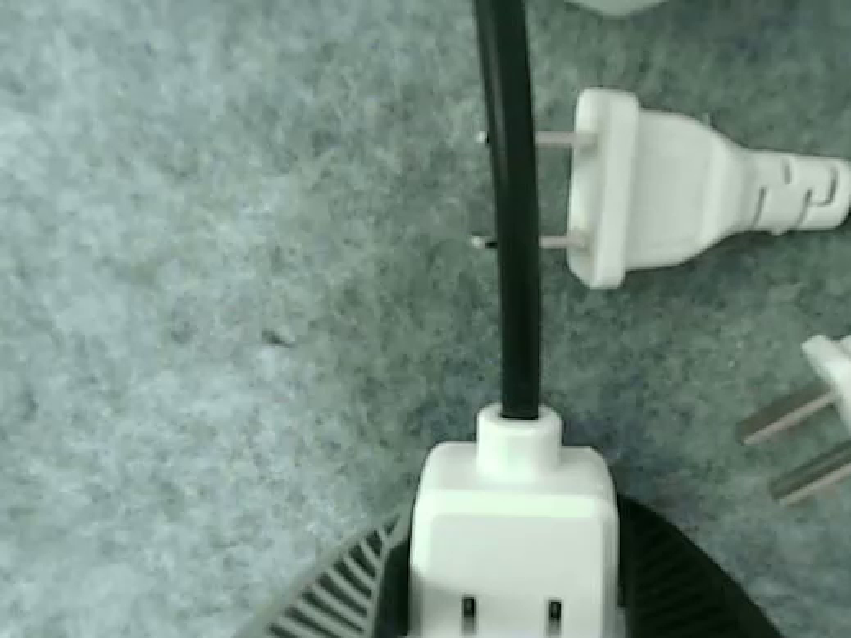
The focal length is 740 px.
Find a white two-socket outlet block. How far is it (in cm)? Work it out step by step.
Pixel: (515, 524)
Edges: (411, 586), (615, 592)
Apparent size = sqrt((615 - 411)**2 + (592 - 586)**2) = 204 px
Real size ~ 2.6 cm
Distance from the camera = focal length * real size / apparent size = 740 * 2.6 / 204 = 9.4 cm
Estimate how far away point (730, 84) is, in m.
0.09
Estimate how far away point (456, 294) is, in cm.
10.2
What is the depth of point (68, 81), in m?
0.09
